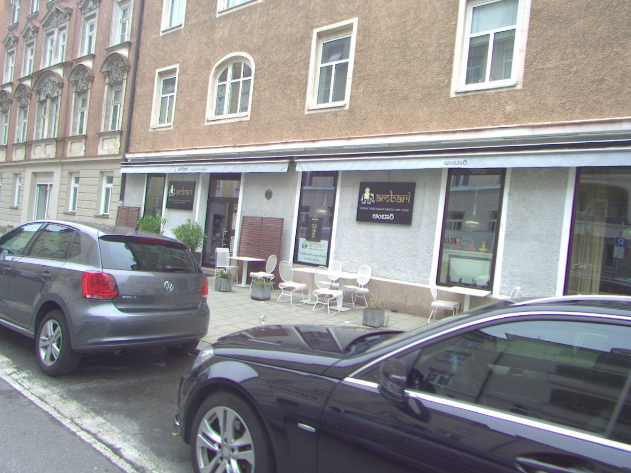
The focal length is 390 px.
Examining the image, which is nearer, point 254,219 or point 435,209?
point 435,209

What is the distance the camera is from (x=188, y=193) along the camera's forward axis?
13.0 metres

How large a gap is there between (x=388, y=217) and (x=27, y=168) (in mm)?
20169

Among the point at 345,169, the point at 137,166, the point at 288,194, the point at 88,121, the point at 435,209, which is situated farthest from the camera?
the point at 88,121

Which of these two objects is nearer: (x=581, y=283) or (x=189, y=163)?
(x=581, y=283)

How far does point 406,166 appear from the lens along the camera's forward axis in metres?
8.45

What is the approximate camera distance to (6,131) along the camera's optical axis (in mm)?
22906

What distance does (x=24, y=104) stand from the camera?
68.6 feet

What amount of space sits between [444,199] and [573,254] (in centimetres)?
252

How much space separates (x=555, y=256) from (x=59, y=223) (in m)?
19.4

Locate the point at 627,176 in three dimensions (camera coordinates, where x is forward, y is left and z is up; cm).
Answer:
(810, -644, 119)

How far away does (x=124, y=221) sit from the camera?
1463 cm

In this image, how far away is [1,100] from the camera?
22.8 m

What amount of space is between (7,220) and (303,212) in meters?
19.8

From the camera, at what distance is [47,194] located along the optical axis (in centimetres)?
2033

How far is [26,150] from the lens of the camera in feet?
67.2

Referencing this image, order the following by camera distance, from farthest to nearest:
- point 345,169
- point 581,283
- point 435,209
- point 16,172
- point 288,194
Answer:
point 16,172
point 288,194
point 345,169
point 435,209
point 581,283

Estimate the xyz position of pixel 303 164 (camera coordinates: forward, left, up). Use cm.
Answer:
(999, 30, 177)

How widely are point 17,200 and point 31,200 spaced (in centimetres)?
240

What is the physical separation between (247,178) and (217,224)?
15.0 ft

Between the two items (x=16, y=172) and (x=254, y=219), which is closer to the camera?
(x=254, y=219)

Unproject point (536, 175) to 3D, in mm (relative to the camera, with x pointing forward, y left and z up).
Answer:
(7359, -4150, 1101)

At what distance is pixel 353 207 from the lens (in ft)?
31.1
